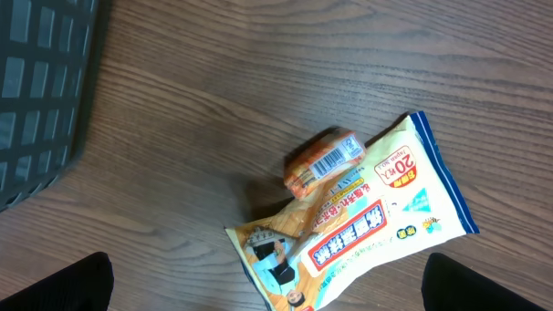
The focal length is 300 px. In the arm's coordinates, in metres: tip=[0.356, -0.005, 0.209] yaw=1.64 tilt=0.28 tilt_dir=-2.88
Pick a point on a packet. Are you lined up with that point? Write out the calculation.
Packet: pixel (387, 210)
Spot straight below the gripper: (273, 160)
Offset right in the picture ≈ 0.110 m
Offset up in the picture ≈ -0.042 m
Picture right, in the arm's axes = (cos(yaw), sin(yaw)) = (cos(1.64), sin(1.64)) = (-0.069, 0.998)
Picture up, in the arm's axes = (-sin(yaw), cos(yaw)) = (-0.998, -0.069)
Move = offset right × picture right + offset up × picture up = 0.110 × (-0.069, 0.998) + (-0.042) × (-0.998, -0.069) = (0.034, 0.113) m
Goal = tip + move = (0.356, -0.005) + (0.034, 0.113) = (0.390, 0.108) m
Distance to move = √(0.034² + 0.113²) = 0.118 m
Lined up (within 0.02 m)? 0.118 ≥ 0.02, so no
